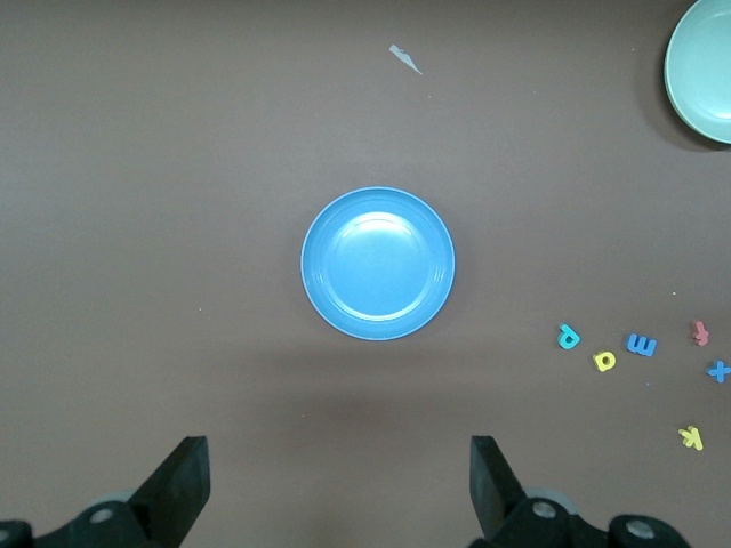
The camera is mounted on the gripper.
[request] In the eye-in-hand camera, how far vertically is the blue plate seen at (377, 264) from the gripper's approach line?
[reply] Target offset 0.044 m up.
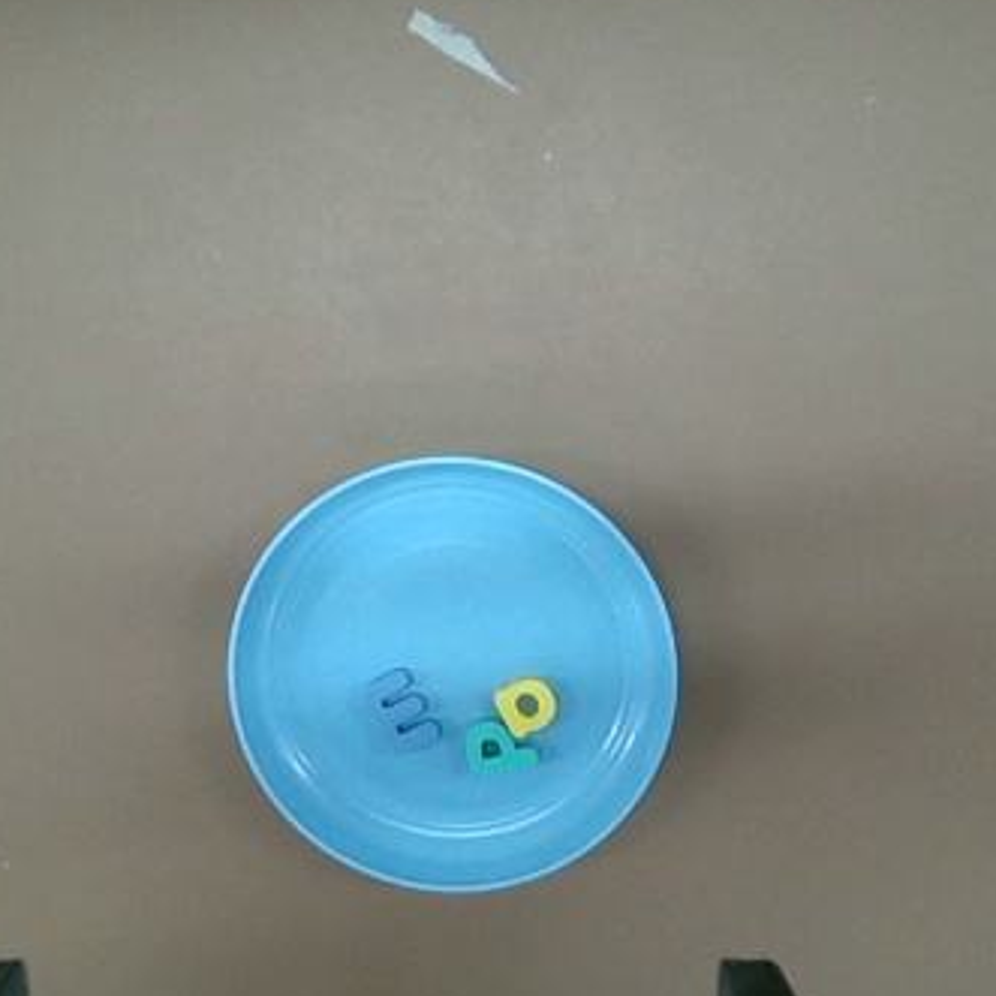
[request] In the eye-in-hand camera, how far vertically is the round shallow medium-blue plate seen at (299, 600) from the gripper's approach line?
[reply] Target offset 0.006 m up.
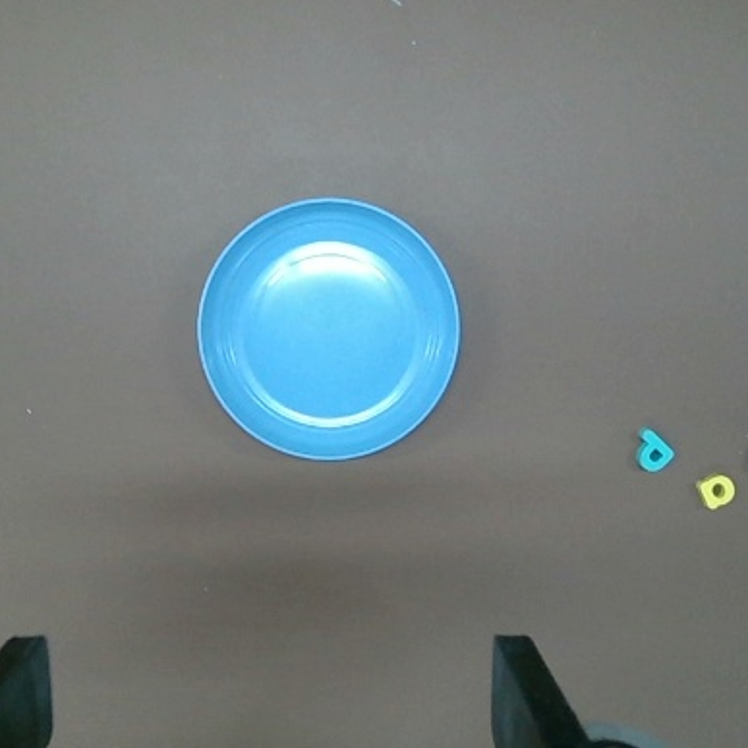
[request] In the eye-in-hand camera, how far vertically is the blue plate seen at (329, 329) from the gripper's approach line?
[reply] Target offset 0.057 m up.
